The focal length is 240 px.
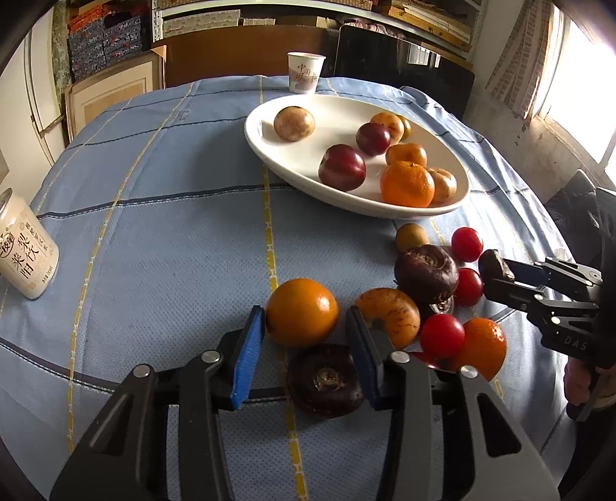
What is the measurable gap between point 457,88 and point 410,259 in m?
1.670

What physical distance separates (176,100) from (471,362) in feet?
1.851

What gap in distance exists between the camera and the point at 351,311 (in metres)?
0.115

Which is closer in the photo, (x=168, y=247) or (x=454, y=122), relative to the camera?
(x=168, y=247)

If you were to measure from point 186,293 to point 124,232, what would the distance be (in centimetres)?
9.3

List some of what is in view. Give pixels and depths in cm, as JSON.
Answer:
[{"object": "orange fruit", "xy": [302, 313], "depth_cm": 11.2}]

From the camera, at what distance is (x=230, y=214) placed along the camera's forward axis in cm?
18.5

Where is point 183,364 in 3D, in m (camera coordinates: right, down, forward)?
(-0.072, 0.065, 0.116)

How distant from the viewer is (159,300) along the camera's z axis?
0.447 feet

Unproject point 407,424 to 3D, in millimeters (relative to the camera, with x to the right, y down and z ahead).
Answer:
(27, 45, 46)

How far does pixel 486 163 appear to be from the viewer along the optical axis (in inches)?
13.35

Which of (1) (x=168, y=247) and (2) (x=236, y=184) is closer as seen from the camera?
(1) (x=168, y=247)

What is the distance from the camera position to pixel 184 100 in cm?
34.7

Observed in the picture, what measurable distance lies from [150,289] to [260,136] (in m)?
0.181

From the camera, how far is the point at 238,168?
22.0cm

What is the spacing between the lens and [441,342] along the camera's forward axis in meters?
0.109

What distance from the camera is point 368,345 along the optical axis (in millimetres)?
86

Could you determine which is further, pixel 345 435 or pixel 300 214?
pixel 300 214
